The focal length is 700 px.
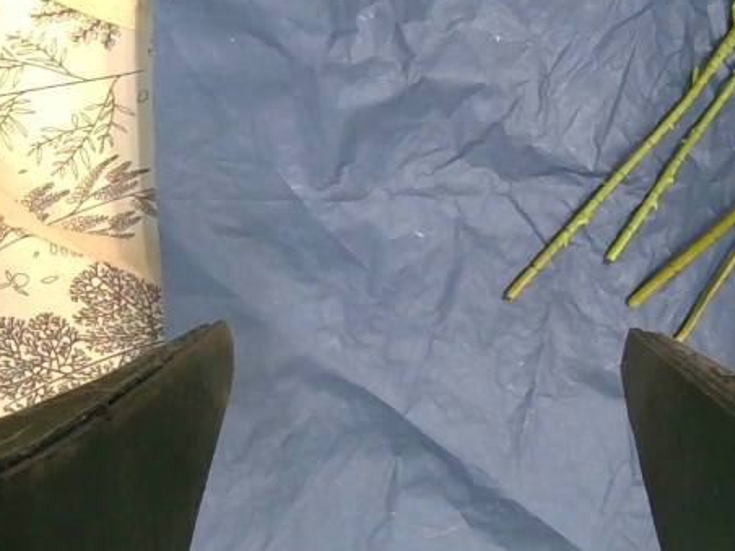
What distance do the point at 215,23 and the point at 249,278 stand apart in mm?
114

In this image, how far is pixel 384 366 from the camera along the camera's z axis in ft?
1.118

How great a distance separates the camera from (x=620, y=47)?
1.217 feet

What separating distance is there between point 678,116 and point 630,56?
4.7 cm

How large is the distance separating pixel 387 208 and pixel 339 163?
3.2 centimetres

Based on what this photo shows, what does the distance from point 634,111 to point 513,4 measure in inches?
3.92

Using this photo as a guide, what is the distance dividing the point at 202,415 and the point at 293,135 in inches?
8.61

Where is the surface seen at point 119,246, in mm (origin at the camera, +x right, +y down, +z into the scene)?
(-106, -13, 313)

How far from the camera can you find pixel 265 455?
324 mm

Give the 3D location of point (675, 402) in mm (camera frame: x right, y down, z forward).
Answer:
(52, 22, 114)

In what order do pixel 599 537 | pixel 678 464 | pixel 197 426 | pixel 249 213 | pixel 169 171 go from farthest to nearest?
pixel 599 537 → pixel 249 213 → pixel 169 171 → pixel 197 426 → pixel 678 464

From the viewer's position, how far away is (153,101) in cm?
29.8

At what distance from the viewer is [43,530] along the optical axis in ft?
0.276

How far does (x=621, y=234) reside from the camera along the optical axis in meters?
0.379

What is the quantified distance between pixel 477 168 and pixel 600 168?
7.7 centimetres

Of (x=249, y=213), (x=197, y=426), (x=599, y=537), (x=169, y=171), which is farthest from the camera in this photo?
(x=599, y=537)

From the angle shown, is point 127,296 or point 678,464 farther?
point 127,296

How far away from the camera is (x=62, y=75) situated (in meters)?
0.310

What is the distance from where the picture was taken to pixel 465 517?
34.7 cm

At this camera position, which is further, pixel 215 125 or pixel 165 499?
pixel 215 125

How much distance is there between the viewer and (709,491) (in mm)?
100

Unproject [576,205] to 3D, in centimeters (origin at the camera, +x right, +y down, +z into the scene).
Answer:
(11.5, -3.8, 37.4)

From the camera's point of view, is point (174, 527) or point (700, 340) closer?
point (174, 527)
